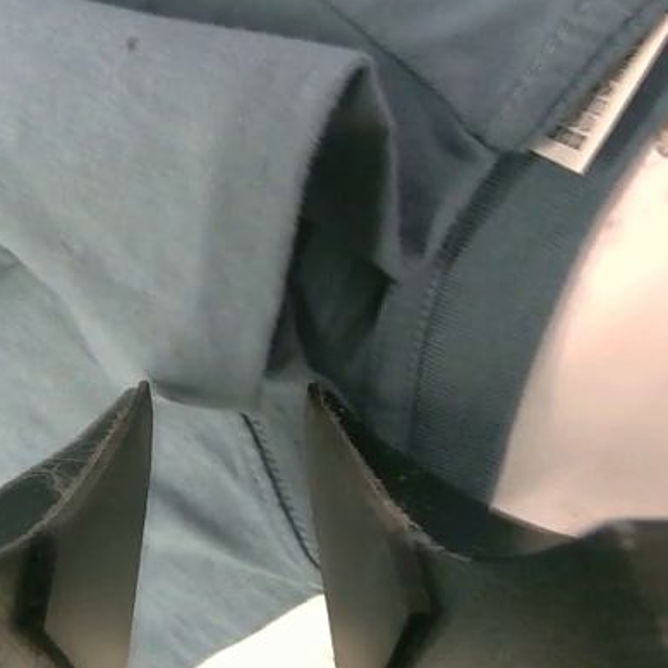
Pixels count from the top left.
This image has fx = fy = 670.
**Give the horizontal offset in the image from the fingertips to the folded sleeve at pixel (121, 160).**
1.8 centimeters to the left

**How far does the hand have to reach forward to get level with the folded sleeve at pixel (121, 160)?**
Around 1.3 centimeters

